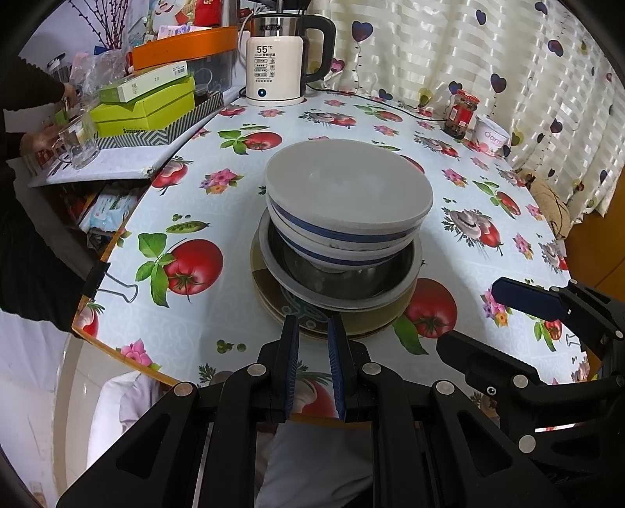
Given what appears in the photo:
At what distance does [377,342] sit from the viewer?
7.74 inches

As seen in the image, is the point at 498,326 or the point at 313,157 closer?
the point at 313,157

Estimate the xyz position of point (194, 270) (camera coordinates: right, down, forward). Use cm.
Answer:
(-11.7, 0.9, 22.1)

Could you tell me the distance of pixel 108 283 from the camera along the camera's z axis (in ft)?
0.661

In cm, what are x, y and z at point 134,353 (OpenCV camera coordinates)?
(-16.3, 8.5, 16.7)

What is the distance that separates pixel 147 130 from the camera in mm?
338

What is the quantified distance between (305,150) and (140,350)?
225 millimetres

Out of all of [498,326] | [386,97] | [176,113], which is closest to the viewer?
[498,326]

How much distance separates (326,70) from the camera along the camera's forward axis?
413mm

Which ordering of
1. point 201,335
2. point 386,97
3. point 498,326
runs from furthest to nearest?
point 386,97, point 498,326, point 201,335

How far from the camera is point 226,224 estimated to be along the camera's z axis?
0.256m

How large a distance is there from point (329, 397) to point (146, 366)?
0.162 meters

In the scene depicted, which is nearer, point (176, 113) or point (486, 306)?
point (486, 306)

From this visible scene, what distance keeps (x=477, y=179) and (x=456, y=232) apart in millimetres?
210

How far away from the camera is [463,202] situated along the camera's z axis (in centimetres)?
32.4

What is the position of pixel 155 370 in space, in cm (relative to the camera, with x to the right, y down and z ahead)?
(-13.6, 9.4, 16.2)

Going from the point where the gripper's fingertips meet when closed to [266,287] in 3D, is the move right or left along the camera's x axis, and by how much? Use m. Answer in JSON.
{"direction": "left", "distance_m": 0.035}

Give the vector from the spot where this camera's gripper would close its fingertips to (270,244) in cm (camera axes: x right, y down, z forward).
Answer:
(-2.9, -4.8, 4.2)

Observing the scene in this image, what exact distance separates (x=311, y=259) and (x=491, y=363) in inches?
4.49

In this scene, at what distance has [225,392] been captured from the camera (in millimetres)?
65

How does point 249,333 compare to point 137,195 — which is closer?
point 249,333

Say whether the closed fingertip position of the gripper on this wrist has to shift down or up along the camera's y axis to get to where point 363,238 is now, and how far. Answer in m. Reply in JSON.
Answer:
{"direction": "up", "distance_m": 0.047}

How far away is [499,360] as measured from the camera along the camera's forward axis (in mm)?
70

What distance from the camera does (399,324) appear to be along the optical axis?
0.680 feet

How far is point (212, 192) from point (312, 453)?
1.068 ft

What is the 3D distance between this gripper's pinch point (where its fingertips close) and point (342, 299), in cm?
4.1

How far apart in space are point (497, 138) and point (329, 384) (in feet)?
2.258
